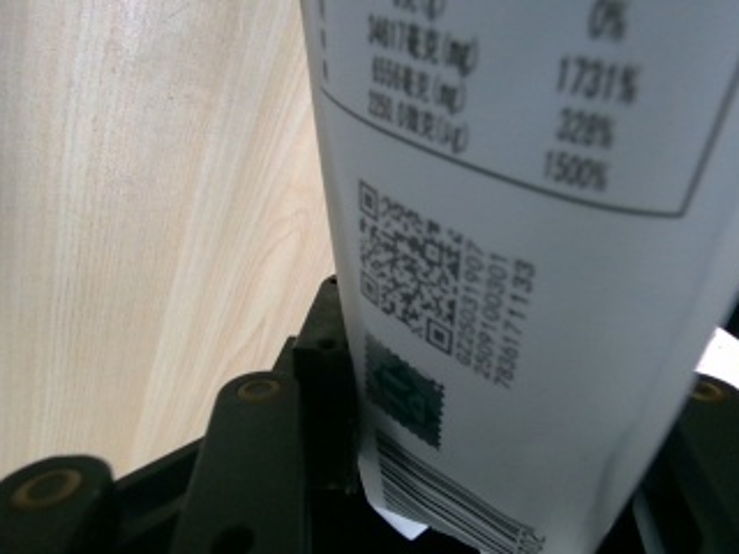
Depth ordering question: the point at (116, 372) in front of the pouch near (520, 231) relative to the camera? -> No.
